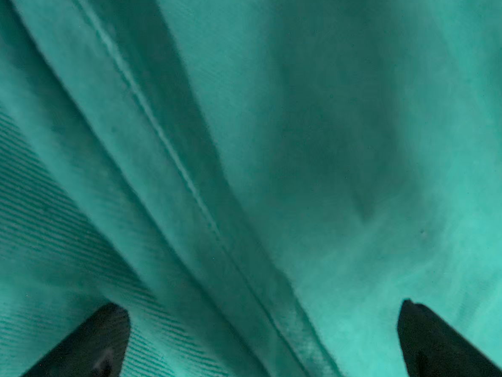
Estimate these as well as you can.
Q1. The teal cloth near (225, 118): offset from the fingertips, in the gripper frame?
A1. left: 0.5 in, up: 2.2 in and forward: 1.1 in

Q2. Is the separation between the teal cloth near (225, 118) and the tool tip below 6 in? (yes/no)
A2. yes

